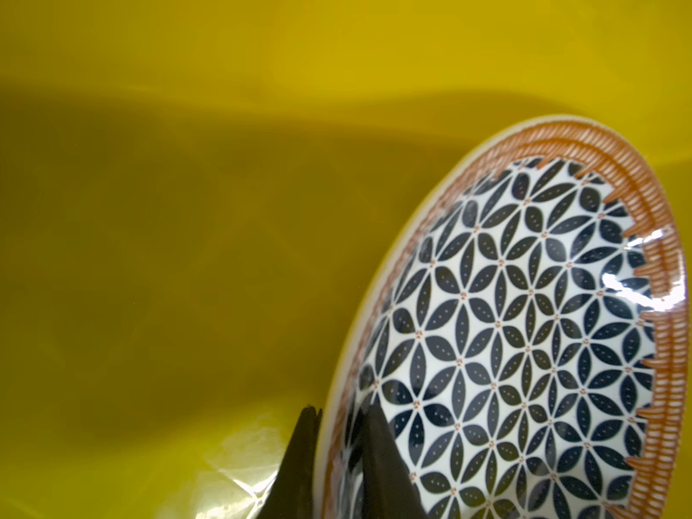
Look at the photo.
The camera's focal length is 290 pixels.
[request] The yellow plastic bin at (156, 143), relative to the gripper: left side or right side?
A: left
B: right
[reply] A
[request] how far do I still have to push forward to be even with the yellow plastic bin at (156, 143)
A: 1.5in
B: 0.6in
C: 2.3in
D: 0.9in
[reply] A
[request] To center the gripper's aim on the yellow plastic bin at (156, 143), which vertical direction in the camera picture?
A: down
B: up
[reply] B
